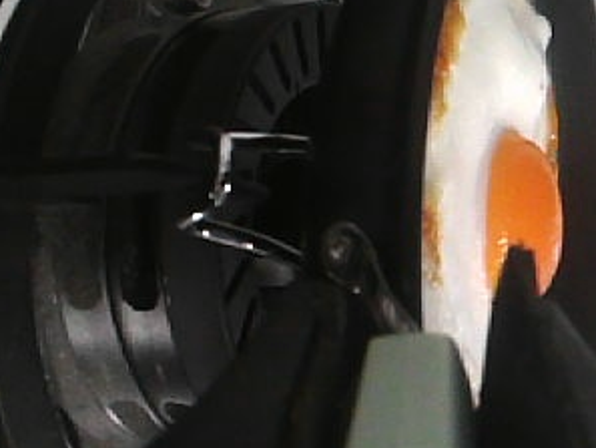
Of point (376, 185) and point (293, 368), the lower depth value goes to point (293, 368).
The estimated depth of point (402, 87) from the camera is 16.0 centimetres.
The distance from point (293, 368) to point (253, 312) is 11.8 centimetres.
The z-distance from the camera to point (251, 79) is 21.8 centimetres.
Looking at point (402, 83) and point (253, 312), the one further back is point (253, 312).
